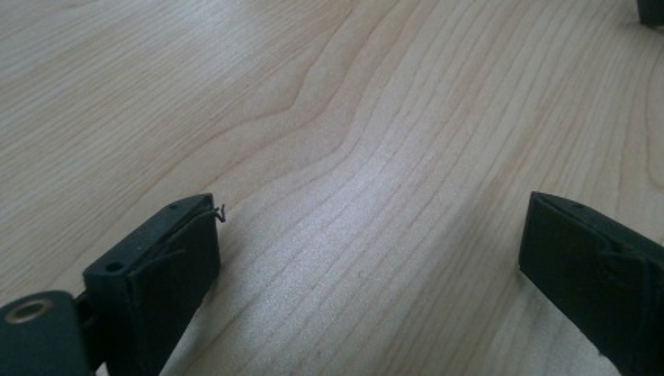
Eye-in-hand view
[request] Which one is more in the foreground, the point at 630,201 or the point at 307,38?
[reply] point at 630,201
[request] What's the z-distance of the point at 357,278 from the camera, in cm? A rough figure will do.
[reply] 10
[request] So how far away from us is the point at 473,55 in this picture, in cm? A rough figure will do.
[reply] 14
[request] How far does the camera sit from the point at 401,257, in cm? A rough figure will do.
[reply] 10
[request] I need to know if the point at 398,88 is closer than 18 cm to the camera.
[reply] Yes.
[request] From this vantage point, how far off is the point at 205,79, in cm? A rough figure will do.
[reply] 13
